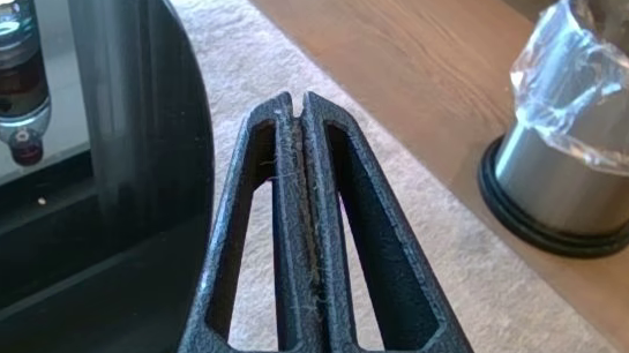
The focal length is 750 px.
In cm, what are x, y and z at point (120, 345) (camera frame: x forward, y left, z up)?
(38.5, 10.2, -8.8)

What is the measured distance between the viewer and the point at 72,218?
0.436 metres

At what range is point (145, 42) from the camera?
21.79 inches

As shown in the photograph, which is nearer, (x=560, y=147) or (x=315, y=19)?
(x=560, y=147)

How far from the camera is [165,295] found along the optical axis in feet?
1.337

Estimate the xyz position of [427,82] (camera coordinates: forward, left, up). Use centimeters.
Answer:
(124.4, -17.8, 15.2)

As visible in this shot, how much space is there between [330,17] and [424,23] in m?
0.167

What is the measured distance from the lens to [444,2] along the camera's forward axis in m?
1.405

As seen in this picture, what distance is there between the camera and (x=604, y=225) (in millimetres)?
1022

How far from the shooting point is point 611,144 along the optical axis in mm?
830

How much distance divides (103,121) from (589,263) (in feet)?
2.464

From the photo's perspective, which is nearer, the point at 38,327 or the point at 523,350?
the point at 38,327

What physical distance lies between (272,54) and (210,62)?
10.6 centimetres

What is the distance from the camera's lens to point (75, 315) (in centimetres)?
39.3

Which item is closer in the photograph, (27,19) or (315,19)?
(27,19)

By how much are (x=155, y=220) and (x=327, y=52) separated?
85.5 cm

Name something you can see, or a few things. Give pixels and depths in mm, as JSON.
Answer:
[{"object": "round glossy black tabletop", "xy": [139, 69], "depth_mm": 533}]

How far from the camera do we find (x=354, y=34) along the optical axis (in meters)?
1.302
